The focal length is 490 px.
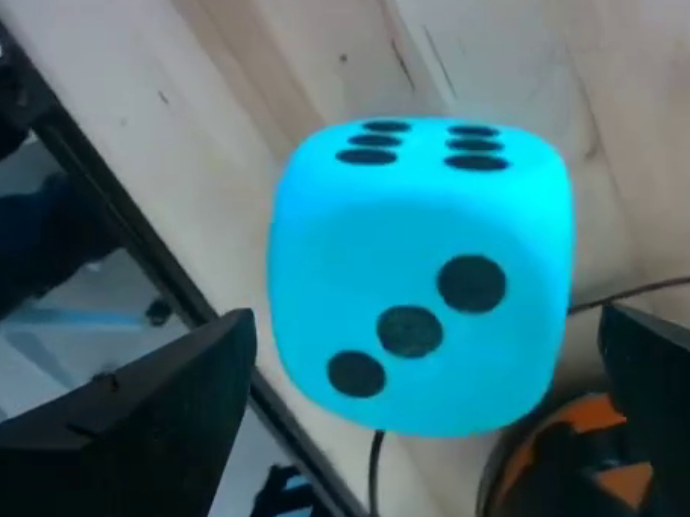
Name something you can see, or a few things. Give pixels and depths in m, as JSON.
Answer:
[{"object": "teal dotted die", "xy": [419, 276], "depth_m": 0.123}]

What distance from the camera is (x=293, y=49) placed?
183 mm

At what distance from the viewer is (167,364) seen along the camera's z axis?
80mm

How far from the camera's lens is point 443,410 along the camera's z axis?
13.9 cm

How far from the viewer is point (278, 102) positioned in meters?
0.193

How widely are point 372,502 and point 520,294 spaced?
214 mm

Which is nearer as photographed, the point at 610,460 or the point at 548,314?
the point at 548,314

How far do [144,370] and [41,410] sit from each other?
0.014 m

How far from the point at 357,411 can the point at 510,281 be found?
0.201ft

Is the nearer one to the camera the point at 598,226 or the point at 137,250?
the point at 598,226

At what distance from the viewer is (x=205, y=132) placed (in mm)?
206

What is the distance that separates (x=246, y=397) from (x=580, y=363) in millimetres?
168

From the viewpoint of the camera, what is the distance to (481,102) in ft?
0.575

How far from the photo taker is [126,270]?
0.247 m

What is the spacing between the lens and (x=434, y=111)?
7.11 inches

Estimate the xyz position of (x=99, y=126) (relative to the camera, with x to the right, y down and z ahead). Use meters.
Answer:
(-0.102, -0.055, 0.216)

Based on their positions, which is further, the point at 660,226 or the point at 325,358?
the point at 660,226

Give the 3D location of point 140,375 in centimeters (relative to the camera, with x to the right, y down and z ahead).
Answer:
(-3.0, 1.7, 7.7)
